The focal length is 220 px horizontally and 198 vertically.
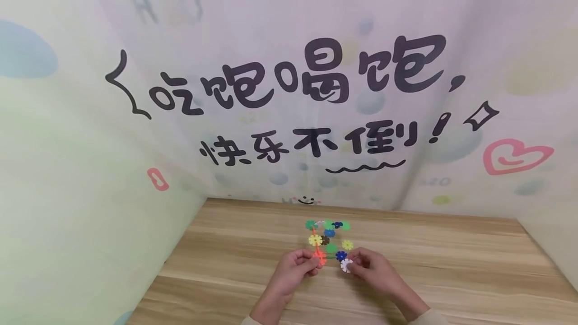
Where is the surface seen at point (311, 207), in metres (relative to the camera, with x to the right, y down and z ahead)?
(0.075, 0.173, 0.745)

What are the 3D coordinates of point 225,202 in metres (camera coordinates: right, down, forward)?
(-0.243, 0.166, 0.813)

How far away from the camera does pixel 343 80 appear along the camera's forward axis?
0.42m

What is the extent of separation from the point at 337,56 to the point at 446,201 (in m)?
0.57

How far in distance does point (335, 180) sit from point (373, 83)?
1.035 feet

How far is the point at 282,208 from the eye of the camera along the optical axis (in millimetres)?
754

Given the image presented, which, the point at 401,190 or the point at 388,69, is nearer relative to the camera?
the point at 388,69

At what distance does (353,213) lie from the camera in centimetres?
70.7

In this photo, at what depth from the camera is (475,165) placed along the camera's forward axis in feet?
1.81

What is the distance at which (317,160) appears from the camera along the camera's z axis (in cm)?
58.9

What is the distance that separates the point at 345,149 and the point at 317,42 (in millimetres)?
269

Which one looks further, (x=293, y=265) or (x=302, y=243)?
(x=302, y=243)

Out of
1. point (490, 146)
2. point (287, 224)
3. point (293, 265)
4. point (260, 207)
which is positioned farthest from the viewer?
point (260, 207)

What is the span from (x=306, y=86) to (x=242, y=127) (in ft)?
0.62

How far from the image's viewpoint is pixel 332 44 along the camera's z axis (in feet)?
1.26

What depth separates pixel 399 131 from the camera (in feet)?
1.59

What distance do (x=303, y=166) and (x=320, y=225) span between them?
17.9cm

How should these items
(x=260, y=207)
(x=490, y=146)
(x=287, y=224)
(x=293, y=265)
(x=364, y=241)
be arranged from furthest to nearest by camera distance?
1. (x=260, y=207)
2. (x=287, y=224)
3. (x=364, y=241)
4. (x=490, y=146)
5. (x=293, y=265)

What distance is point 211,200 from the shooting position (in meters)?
0.83

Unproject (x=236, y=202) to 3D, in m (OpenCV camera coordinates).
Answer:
(-0.196, 0.165, 0.797)

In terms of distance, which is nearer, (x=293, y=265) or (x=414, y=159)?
(x=293, y=265)

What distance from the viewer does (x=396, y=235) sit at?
63.3cm

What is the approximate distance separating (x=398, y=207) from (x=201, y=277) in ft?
2.06
